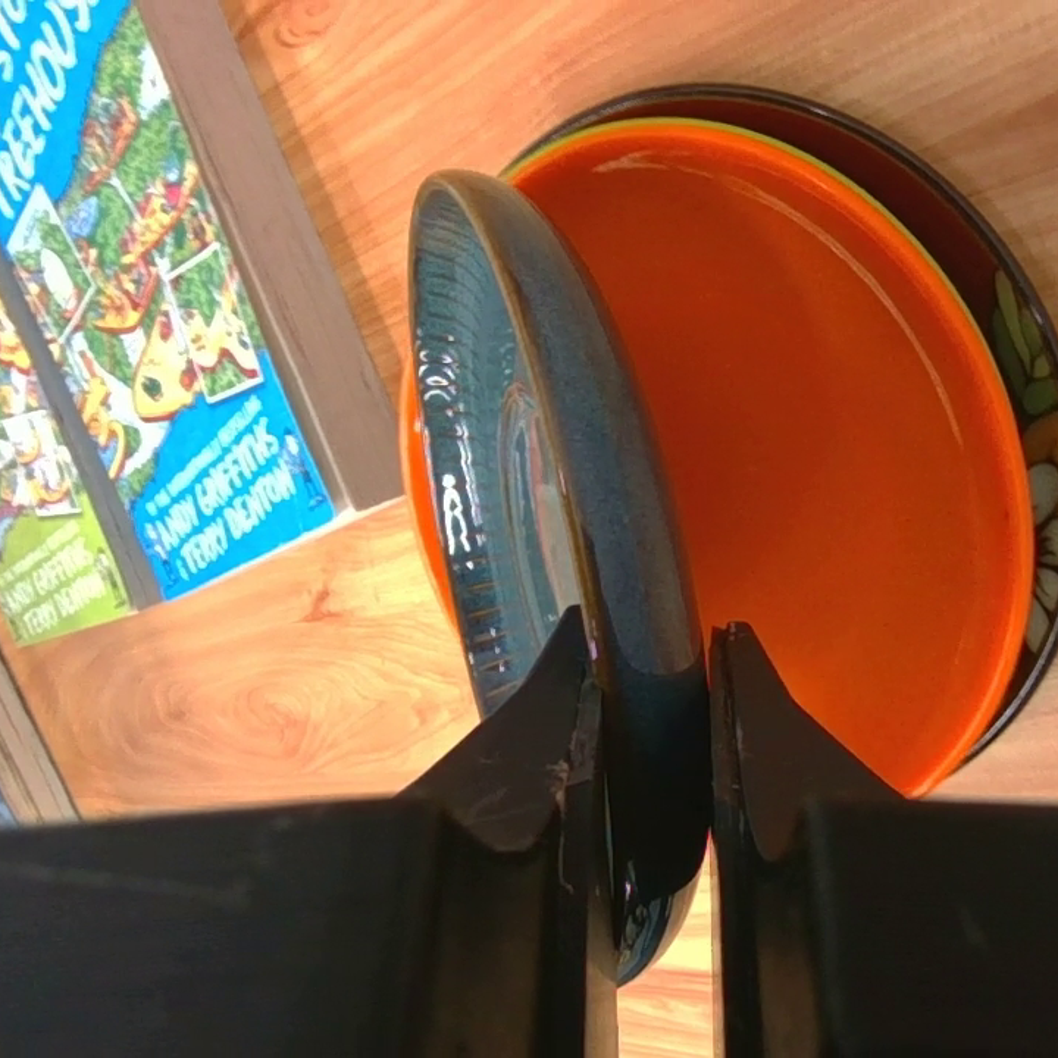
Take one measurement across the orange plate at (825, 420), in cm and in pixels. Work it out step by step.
Physical size: about 12.5 cm
Edges: (690, 124), (959, 765)
Apparent size = sqrt((959 - 690)^2 + (765 - 124)^2) = 695 px
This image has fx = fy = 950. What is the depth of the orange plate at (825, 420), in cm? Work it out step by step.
Distance from the camera = focal length * physical size / apparent size = 950 * 12.5 / 695 = 17.1 cm
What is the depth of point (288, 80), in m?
0.258
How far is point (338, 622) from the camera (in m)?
0.323
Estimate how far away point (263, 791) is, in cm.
38.8
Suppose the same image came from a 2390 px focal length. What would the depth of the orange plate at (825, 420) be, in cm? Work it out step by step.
Distance from the camera = focal length * physical size / apparent size = 2390 * 12.5 / 695 = 43.0 cm
